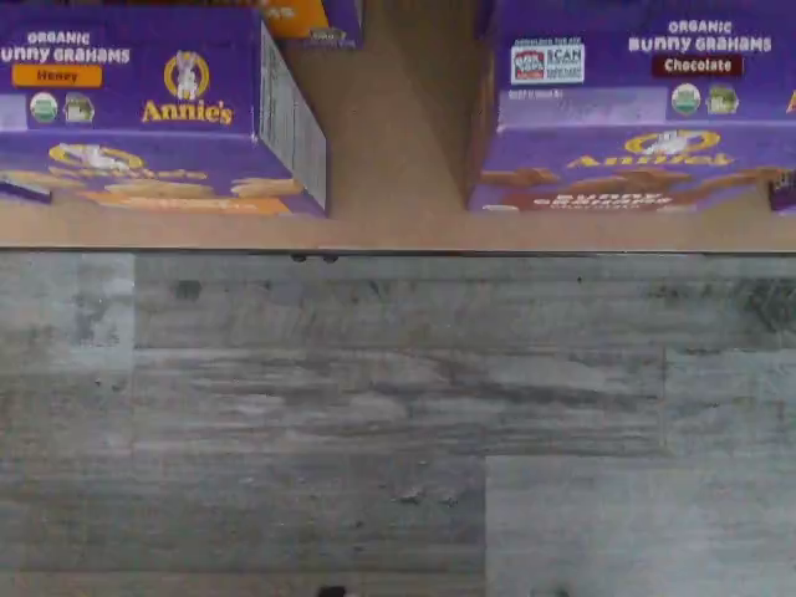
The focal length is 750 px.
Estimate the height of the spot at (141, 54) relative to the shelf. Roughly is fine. about 8 inches
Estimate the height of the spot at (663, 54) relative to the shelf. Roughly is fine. about 8 inches
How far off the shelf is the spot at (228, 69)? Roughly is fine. about 8 inches
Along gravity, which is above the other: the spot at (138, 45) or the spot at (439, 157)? the spot at (138, 45)
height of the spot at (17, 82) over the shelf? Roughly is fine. about 8 inches
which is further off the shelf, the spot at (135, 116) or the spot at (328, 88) the spot at (135, 116)
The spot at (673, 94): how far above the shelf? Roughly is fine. about 8 inches
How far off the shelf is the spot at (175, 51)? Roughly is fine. about 8 inches
